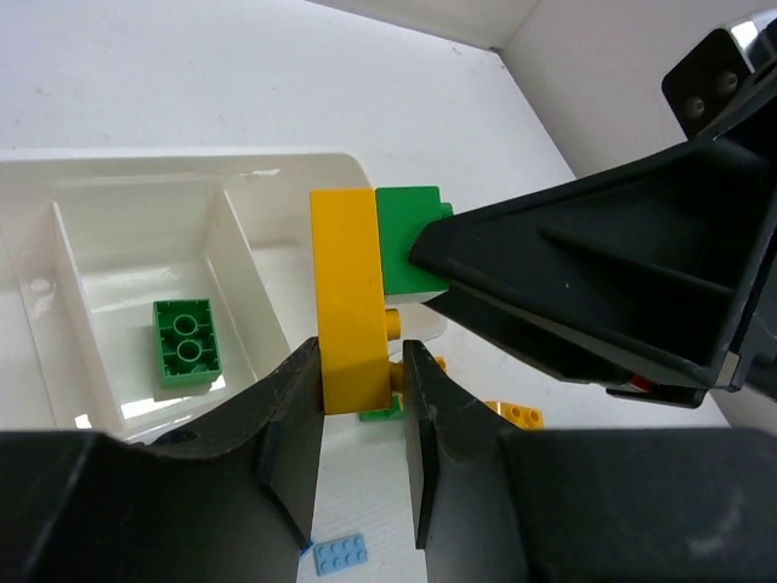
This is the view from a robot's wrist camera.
Is the horizontal gap from the green brick seen at (187,345) to the left edge bigger than half the image width?
Answer:
no
Say someone nudges the white rectangular plastic tray seen at (109,236) straight away from the middle of the picture. Would it slide left or right?
Answer:
left
Does reaching the yellow brick seen at (344,215) with the camera take a longer move than reaching the blue lego seen at (344,553)?
Answer:
no
Which way should I push the blue lego seen at (344,553) to get it closer to the green brick seen at (187,345): left or right, from the camera's view?
Answer:
left
To blur out the part of the white rectangular plastic tray seen at (109,236) for privacy, which half of the image can stay sharp, right or left?
Answer:
right
